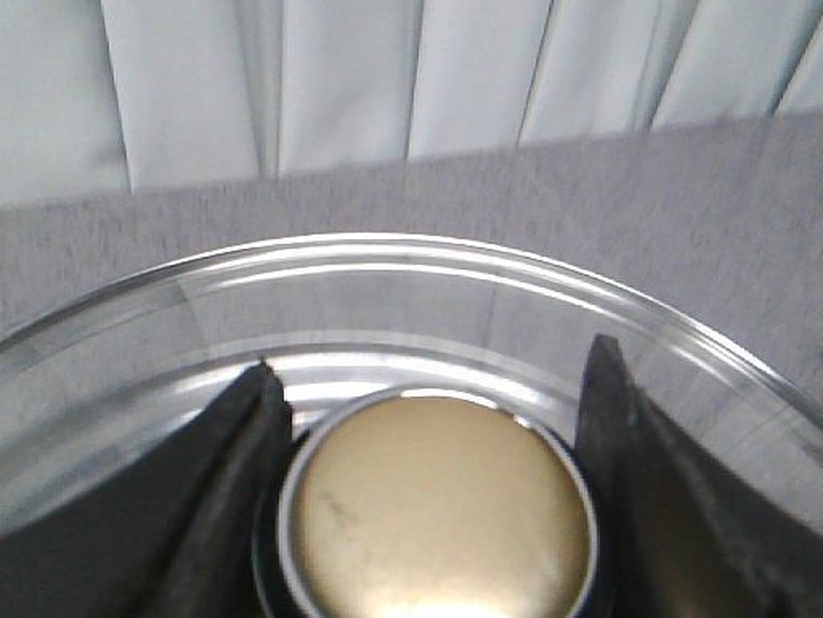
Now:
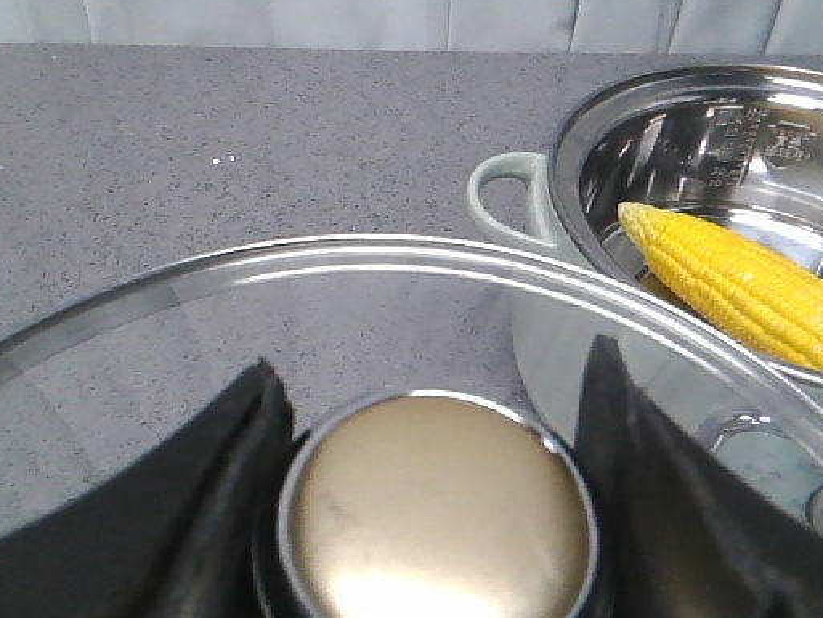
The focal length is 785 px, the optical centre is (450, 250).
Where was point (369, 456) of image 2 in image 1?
moved
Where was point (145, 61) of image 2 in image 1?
out of view
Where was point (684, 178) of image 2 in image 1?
hidden
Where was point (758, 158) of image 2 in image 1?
hidden
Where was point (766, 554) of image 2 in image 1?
on the gripper
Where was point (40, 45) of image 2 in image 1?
out of view
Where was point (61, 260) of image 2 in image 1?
out of view
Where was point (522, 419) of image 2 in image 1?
moved
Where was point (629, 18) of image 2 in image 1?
[207, 140]
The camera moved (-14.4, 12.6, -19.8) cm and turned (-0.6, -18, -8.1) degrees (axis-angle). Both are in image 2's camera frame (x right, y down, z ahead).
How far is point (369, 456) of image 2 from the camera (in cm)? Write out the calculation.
In image 1: it moved, so can't triangulate
Depth ≈ 10.0 cm
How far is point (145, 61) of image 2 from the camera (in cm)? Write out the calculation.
In image 1: out of view, so can't triangulate
Depth ≈ 69.8 cm
